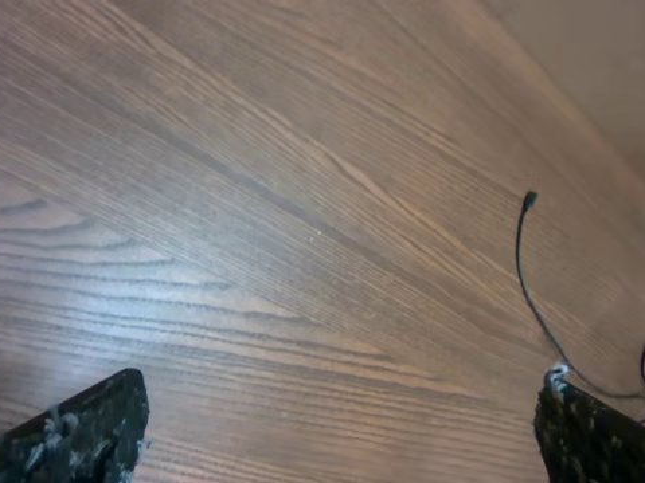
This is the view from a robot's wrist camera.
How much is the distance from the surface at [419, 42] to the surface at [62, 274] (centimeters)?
46.5 centimeters
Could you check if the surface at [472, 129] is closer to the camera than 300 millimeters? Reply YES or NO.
NO
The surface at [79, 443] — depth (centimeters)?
7.5 centimeters
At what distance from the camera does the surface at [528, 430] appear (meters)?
0.526 meters
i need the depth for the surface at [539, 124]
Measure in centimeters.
65.6 centimeters
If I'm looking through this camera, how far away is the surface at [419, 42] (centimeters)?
53.6 centimeters
